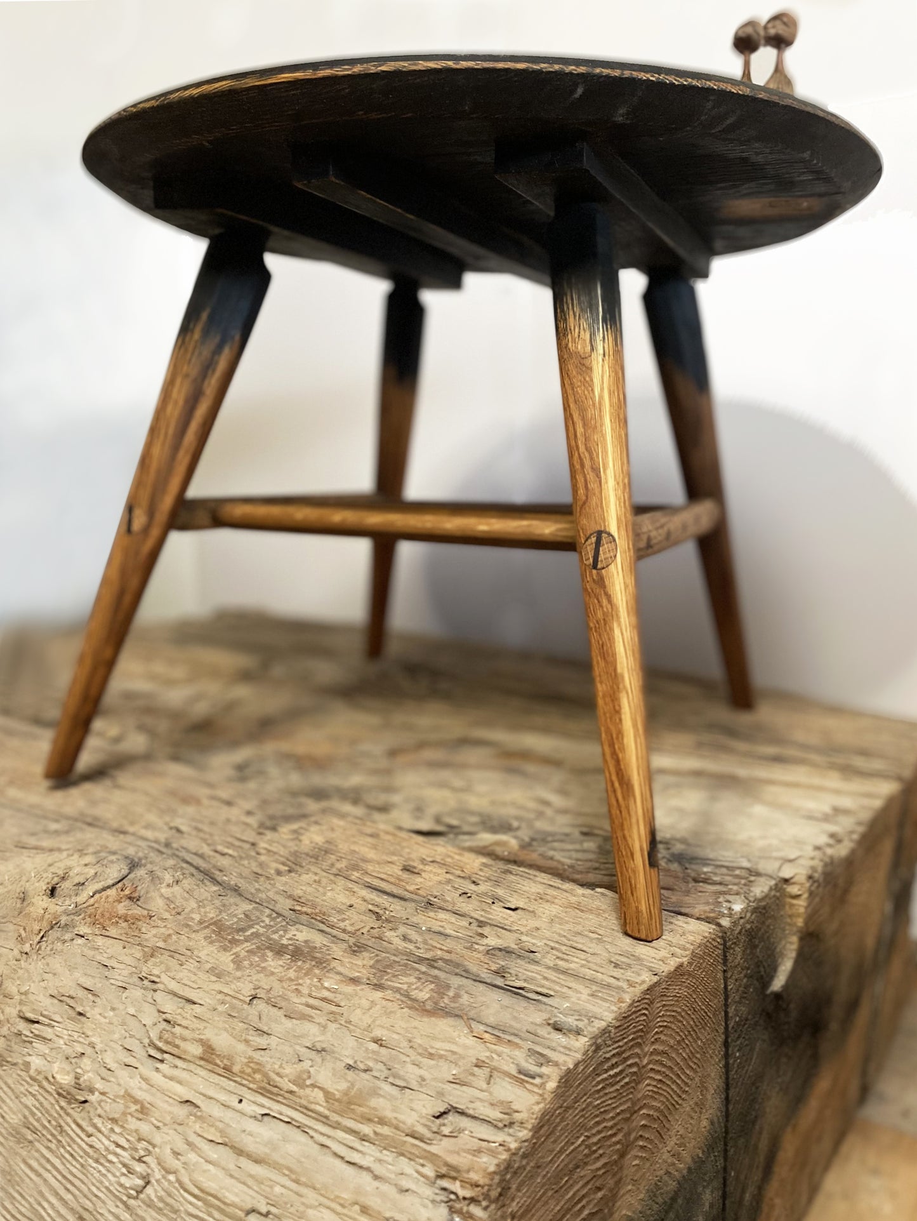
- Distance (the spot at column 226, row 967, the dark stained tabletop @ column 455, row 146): 51.4 centimetres
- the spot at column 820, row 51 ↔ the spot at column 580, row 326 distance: 53.8 centimetres
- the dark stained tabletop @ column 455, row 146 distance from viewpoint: 79.8 centimetres
